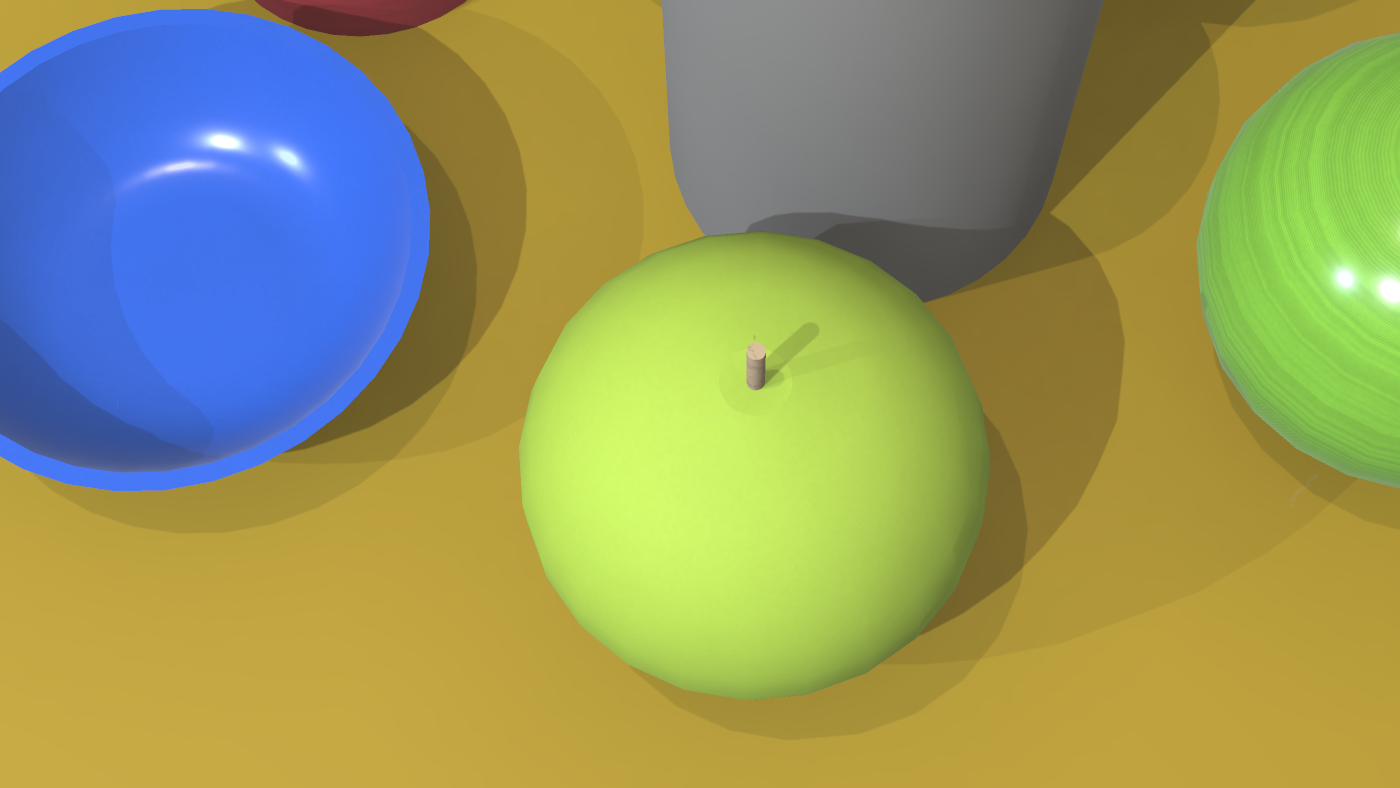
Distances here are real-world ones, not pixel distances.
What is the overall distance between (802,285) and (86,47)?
0.137 m

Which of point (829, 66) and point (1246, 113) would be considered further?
point (1246, 113)

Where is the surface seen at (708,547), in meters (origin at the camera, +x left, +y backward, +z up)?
(-0.001, -0.291, -0.020)

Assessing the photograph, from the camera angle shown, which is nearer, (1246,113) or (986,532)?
(986,532)

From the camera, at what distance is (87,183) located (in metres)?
0.371

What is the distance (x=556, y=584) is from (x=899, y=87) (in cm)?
8.5

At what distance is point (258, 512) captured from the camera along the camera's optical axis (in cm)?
35.4

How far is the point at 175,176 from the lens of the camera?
1.226 ft

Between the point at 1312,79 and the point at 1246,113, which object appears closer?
the point at 1312,79

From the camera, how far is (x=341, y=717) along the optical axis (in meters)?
0.341

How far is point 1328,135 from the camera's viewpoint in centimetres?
31.2

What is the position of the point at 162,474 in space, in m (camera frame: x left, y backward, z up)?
(0.081, -0.332, -0.012)

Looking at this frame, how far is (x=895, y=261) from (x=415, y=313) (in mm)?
81

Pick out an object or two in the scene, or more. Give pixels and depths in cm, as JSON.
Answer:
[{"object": "bowl", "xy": [195, 246], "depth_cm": 36.8}]

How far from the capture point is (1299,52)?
0.384 m

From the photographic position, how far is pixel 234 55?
14.41 inches

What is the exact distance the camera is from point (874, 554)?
29.5cm

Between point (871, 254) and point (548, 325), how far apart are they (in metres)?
0.057
